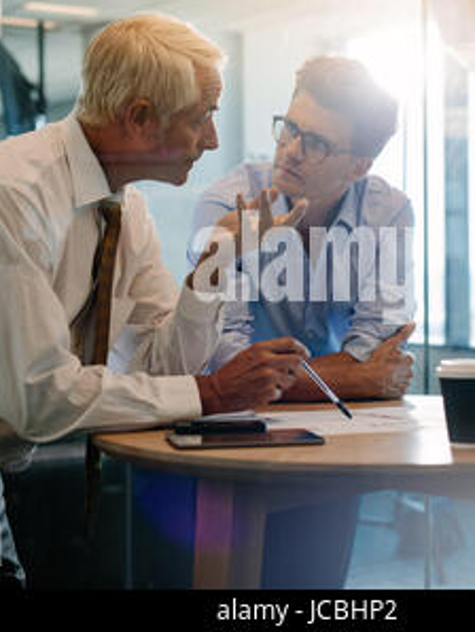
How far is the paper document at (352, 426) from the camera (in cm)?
153.8
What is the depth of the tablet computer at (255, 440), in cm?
127.9
